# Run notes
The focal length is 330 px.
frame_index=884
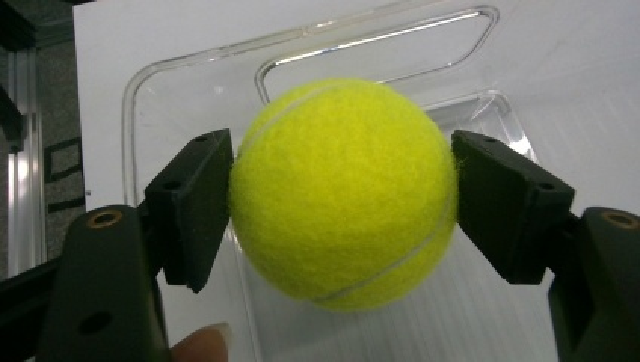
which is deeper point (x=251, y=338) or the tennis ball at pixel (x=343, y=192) point (x=251, y=338)
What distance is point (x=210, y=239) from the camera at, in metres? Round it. 0.08 m
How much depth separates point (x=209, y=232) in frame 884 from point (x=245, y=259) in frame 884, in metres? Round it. 0.07 m
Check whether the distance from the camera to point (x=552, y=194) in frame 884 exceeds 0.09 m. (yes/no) no
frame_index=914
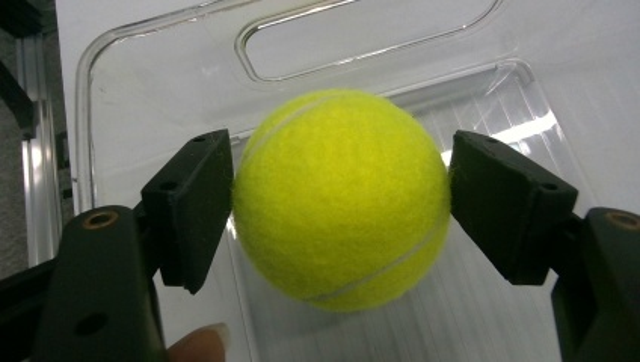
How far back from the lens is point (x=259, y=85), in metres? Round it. 0.16 m
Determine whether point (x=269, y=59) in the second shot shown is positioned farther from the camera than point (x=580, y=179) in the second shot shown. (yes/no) yes
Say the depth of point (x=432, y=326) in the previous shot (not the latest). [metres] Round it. 0.14 m
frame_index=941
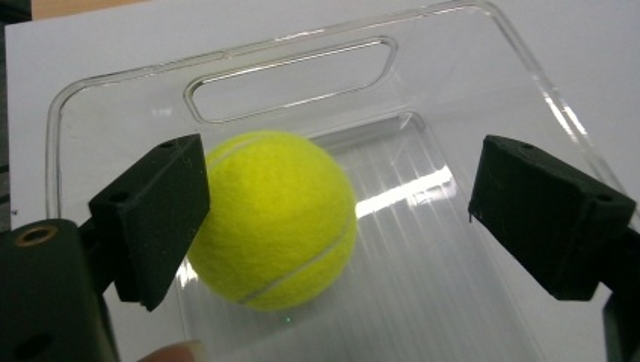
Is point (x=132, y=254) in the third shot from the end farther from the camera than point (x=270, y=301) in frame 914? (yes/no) no
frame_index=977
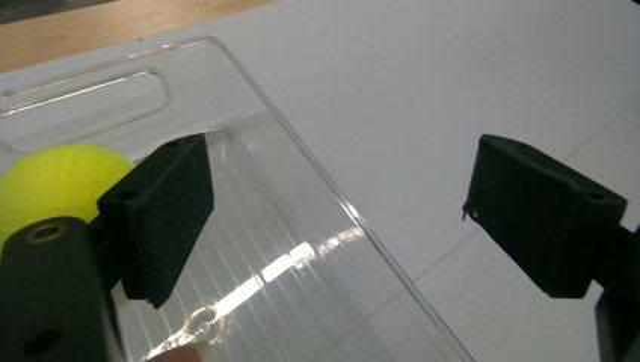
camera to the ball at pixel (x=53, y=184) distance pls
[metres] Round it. 0.14 m
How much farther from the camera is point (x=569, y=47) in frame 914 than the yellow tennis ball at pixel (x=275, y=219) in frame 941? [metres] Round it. 0.04 m
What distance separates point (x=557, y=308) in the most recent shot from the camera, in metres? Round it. 0.21 m
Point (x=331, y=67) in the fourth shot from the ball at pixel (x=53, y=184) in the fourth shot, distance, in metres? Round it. 0.23 m
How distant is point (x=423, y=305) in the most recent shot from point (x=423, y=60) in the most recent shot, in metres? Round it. 0.24 m
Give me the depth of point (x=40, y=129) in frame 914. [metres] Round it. 1.04 m
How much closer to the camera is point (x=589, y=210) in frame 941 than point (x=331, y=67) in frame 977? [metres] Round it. 0.23 m
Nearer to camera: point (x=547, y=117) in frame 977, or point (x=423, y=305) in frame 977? point (x=423, y=305) in frame 977
